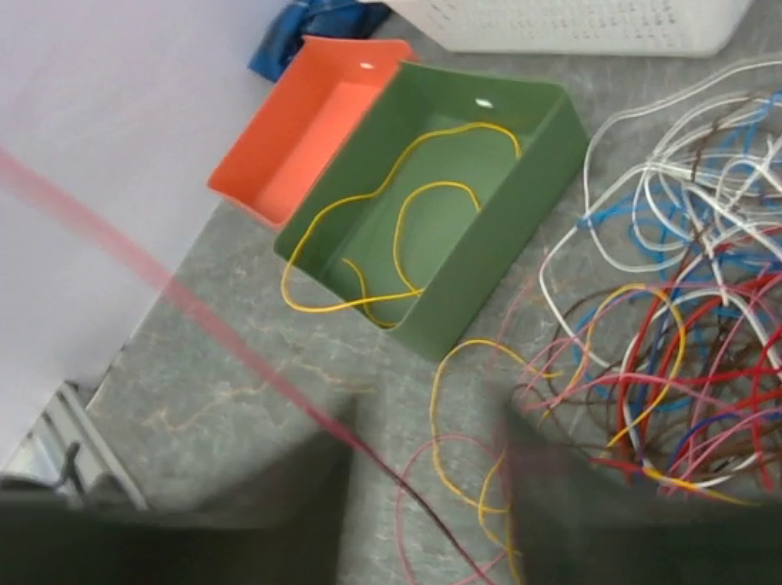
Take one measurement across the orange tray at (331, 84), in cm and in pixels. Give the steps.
True span ≈ 22.5 cm
Edge pixels: (238, 203), (366, 40)
Span in the image = sqrt((366 - 238)^2 + (203 - 40)^2) = 207 px
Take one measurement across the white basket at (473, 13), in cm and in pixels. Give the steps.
True span ≈ 27.3 cm
Edge pixels: (402, 14), (742, 14)
Span in the image = 742 - 402 = 340 px
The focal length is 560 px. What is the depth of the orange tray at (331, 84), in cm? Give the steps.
Distance from the camera = focal length * true span / span in the image = 560 * 22.5 / 207 = 60.9 cm
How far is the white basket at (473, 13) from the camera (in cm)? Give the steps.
Distance from the camera = focal length * true span / span in the image = 560 * 27.3 / 340 = 45.0 cm
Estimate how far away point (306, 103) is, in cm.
62.6
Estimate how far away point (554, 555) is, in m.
0.09
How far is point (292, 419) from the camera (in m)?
0.45
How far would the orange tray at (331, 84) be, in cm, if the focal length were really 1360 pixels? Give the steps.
Distance from the camera = focal length * true span / span in the image = 1360 * 22.5 / 207 = 147.8 cm
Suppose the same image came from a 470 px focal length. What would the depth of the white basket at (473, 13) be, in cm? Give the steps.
Distance from the camera = focal length * true span / span in the image = 470 * 27.3 / 340 = 37.7 cm
